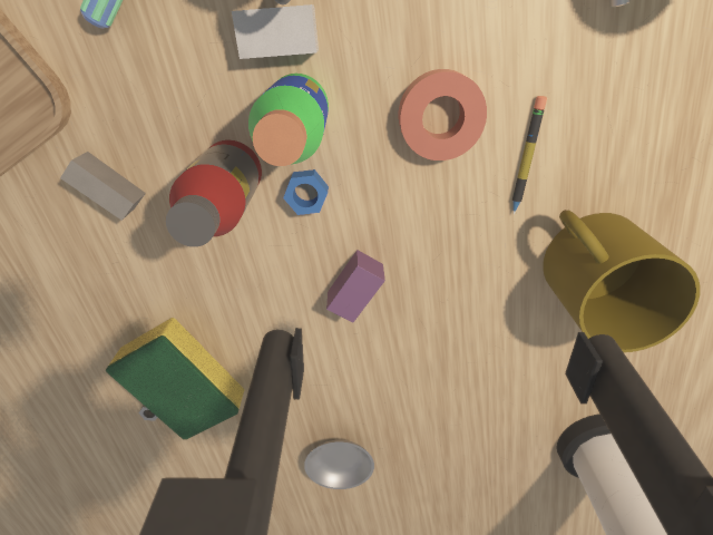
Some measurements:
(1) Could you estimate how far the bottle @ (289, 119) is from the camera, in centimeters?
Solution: The camera is 26.7 centimeters from the bottle @ (289, 119).
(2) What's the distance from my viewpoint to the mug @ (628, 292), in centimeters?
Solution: Approximately 43.6 centimeters.
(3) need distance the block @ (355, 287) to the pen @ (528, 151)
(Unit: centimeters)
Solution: The distance is about 18.1 centimeters.
